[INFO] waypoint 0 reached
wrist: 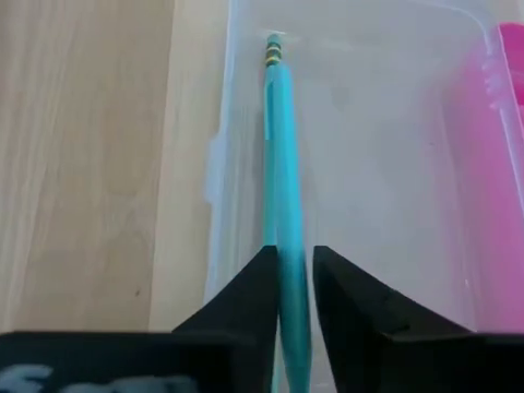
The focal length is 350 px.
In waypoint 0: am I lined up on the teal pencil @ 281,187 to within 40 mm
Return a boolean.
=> True
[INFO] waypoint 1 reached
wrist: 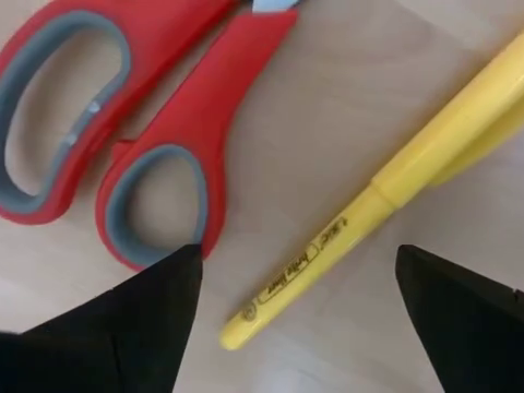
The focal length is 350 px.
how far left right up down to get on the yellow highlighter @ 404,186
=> Right 25 mm and up 27 mm.
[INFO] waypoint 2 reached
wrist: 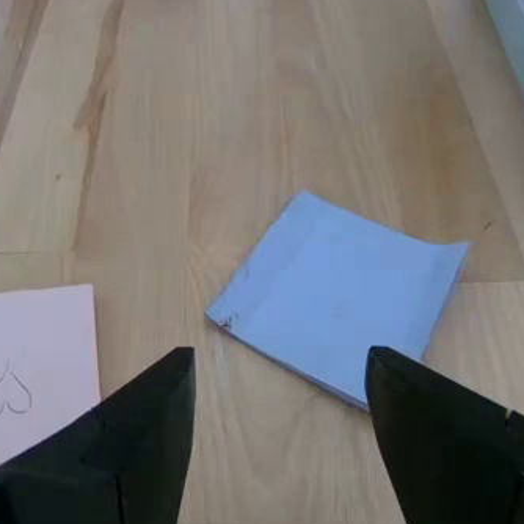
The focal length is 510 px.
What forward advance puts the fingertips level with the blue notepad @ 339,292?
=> 87 mm.
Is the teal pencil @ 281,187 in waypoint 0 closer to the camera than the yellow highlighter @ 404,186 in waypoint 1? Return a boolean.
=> False
